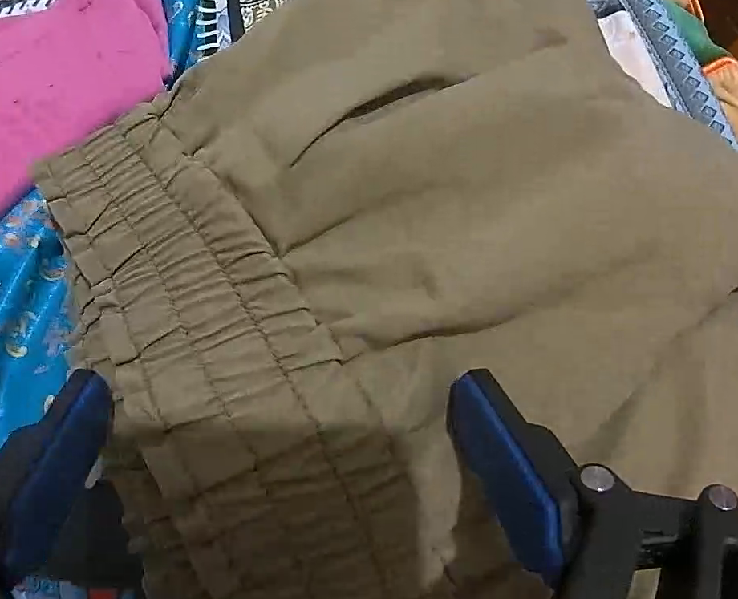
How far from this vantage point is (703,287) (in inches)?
5.54

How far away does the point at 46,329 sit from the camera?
14.9 centimetres

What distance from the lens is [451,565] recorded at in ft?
0.314

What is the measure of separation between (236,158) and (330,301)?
53 millimetres

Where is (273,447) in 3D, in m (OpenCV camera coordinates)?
(-0.019, 0.031, 0.098)

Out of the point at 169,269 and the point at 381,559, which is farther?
the point at 169,269

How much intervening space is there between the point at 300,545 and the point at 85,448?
48 millimetres

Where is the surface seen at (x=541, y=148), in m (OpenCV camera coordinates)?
(0.053, -0.043, 0.137)

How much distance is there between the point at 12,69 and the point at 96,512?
24.2cm

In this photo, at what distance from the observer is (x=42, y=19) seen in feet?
0.710

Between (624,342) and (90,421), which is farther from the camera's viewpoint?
(624,342)

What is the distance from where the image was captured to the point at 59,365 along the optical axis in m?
0.139

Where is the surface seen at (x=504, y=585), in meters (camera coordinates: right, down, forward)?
(0.033, 0.064, 0.094)

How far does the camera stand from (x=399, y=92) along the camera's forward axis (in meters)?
0.137

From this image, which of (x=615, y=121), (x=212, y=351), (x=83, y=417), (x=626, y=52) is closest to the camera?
(x=83, y=417)

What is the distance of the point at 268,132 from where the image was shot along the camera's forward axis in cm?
13.5

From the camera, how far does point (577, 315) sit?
0.413 ft

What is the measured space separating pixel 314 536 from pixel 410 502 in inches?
0.82

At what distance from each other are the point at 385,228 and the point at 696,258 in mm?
110

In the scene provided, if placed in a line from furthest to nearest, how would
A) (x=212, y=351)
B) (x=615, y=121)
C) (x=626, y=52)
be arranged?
(x=626, y=52)
(x=615, y=121)
(x=212, y=351)

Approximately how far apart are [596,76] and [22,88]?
0.275 metres

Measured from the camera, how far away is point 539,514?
72mm

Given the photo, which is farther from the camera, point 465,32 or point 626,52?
point 626,52
